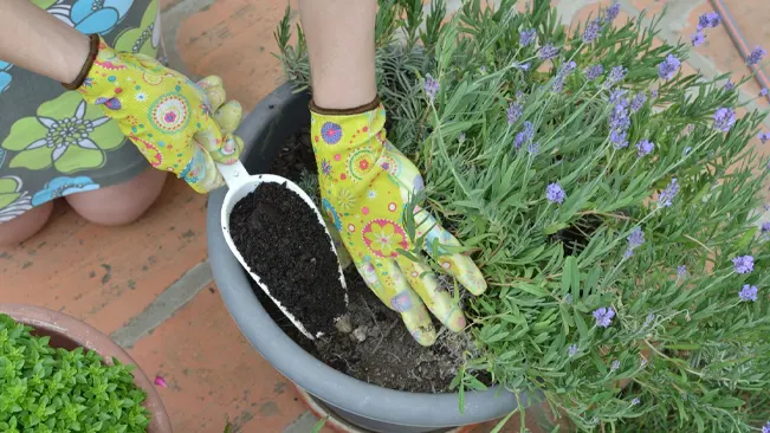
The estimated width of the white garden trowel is 8.1 centimeters.
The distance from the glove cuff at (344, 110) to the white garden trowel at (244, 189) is 12.7 centimeters.
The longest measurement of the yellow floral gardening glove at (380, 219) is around 22.3 centimeters.
